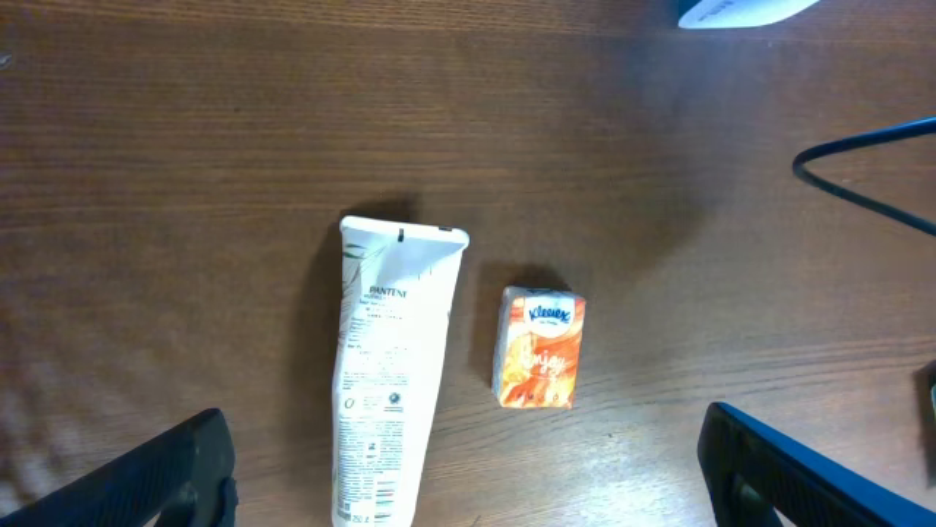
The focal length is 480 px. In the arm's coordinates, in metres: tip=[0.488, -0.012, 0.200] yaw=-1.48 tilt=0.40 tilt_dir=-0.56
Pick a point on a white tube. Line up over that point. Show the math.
White tube: pixel (401, 262)
Going straight down, the gripper lands at: (387, 281)
Gap right in the image: about 0.008 m
Gap up in the image: about 0.010 m
Image right, in the arm's axes = (cos(yaw), sin(yaw)) = (cos(-1.48), sin(-1.48)) = (0.091, -0.996)
Image up, in the arm's axes = (-sin(yaw), cos(yaw)) = (0.996, 0.091)
Move = gap right * image right + gap up * image up = 0.008 * (0.091, -0.996) + 0.010 * (0.996, 0.091) = (0.011, -0.007) m
Target = tip + move = (0.488, -0.012) + (0.011, -0.007) = (0.499, -0.019) m
Distance to move = sqrt(0.011^2 + (-0.007)^2) = 0.013 m
Lined up already (within 0.02 m)? 0.013 < 0.02, so yes
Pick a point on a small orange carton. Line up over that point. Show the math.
Small orange carton: pixel (541, 312)
Going straight down, the gripper lands at: (387, 281)
Gap right in the image: about 0.096 m
Gap up in the image: about -0.024 m
Image right, in the arm's axes = (cos(yaw), sin(yaw)) = (cos(-1.48), sin(-1.48)) = (0.091, -0.996)
Image up, in the arm's axes = (-sin(yaw), cos(yaw)) = (0.996, 0.091)
Move = gap right * image right + gap up * image up = 0.096 * (0.091, -0.996) + (-0.024) * (0.996, 0.091) = (-0.015, -0.098) m
Target = tip + move = (0.488, -0.012) + (-0.015, -0.098) = (0.473, -0.110) m
Distance to move = sqrt((-0.015)^2 + (-0.098)^2) = 0.099 m
Lined up already (within 0.02 m)? 0.099 >= 0.02, so no
